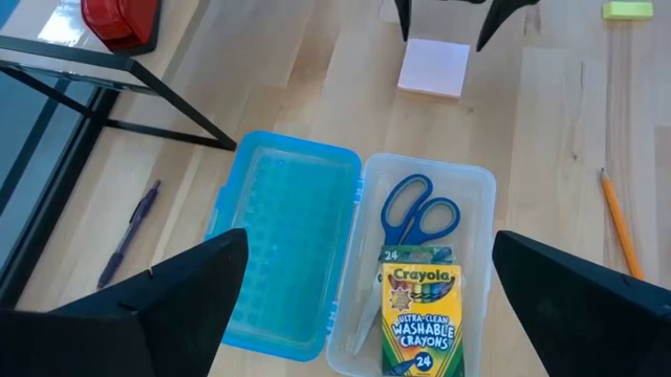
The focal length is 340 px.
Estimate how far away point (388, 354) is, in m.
0.297
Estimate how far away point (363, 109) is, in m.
0.419
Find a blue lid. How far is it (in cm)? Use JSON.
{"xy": [287, 193], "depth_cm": 38.4}
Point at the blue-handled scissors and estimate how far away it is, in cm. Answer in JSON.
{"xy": [406, 234], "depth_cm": 35.7}
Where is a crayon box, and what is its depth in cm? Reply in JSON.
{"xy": [423, 347], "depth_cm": 29.5}
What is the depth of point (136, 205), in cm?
41.5
